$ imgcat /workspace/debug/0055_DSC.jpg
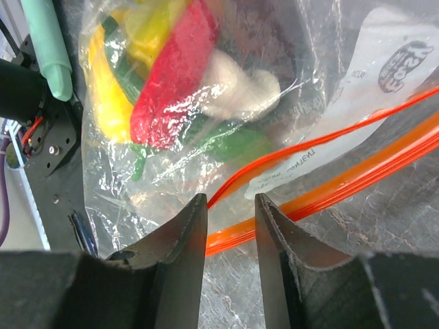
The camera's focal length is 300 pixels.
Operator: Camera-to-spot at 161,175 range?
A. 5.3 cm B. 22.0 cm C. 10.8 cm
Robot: B.
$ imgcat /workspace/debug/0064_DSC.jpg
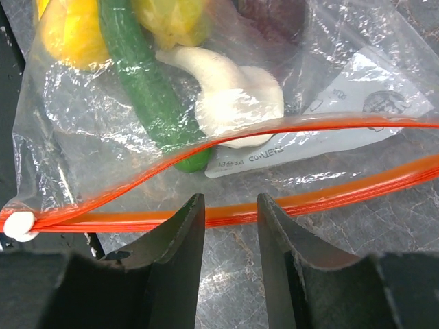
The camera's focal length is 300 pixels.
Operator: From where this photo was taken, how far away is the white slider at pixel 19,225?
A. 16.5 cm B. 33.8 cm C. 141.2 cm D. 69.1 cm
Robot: A.
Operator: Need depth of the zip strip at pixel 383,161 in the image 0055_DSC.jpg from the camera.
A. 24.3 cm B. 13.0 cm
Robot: B.
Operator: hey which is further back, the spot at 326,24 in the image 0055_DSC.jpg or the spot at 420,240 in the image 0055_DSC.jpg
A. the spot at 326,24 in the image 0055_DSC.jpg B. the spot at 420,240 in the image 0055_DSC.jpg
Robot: A.
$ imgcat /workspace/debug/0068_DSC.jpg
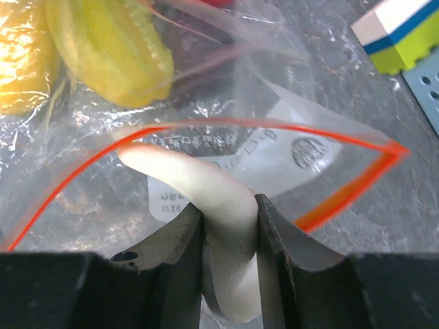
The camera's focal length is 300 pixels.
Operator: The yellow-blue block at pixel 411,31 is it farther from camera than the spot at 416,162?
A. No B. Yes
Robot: A.
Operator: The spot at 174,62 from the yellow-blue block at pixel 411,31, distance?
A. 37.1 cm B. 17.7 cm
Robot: B.
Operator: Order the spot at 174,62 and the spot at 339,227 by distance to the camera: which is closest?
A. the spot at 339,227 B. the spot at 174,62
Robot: B.
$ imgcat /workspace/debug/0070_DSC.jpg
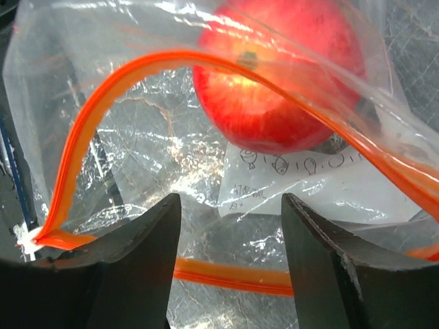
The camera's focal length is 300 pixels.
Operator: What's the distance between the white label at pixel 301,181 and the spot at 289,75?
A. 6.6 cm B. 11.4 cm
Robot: A.
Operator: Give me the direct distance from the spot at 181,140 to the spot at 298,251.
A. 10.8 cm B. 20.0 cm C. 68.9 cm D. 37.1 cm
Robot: A.
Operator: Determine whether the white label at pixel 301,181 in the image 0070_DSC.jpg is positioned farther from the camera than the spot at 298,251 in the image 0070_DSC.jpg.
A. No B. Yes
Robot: B.
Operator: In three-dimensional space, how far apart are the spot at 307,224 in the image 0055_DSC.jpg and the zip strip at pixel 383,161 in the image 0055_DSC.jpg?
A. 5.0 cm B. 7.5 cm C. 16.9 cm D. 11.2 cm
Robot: B.
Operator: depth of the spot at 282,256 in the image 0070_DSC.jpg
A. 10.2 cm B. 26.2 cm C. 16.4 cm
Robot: C.
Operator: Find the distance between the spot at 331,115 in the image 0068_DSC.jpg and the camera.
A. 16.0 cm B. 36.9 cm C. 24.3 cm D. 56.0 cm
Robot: C.
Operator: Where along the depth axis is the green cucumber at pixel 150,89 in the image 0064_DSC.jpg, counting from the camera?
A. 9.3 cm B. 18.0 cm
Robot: B.
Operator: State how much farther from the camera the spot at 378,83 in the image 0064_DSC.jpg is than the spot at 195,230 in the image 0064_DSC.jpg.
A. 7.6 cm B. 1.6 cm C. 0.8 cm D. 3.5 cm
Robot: A.
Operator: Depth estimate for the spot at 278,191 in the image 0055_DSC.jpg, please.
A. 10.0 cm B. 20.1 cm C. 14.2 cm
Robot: B.
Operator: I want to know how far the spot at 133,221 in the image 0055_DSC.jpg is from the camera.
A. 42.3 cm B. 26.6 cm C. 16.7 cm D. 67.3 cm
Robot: B.
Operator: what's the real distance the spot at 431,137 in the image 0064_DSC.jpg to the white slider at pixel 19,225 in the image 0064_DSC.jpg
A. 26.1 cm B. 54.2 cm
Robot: A.
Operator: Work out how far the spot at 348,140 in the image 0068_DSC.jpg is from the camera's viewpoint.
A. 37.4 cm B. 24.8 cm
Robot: B.
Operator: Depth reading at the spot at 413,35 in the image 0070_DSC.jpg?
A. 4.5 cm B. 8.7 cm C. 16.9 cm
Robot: C.
